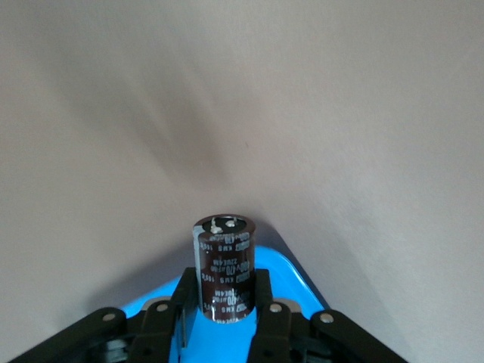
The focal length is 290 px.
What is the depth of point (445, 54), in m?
0.198
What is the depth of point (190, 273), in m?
0.153
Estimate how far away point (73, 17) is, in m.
0.202
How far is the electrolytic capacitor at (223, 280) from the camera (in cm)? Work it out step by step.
Real size ≈ 5.2 cm
Opposite edges: (223, 322), (224, 215)
Size in pixels = sqrt((224 - 223)^2 + (322 - 215)^2) = 107 px
Distance = focal length * real size / size in pixels = 290 * 5.2 / 107 = 14.1 cm
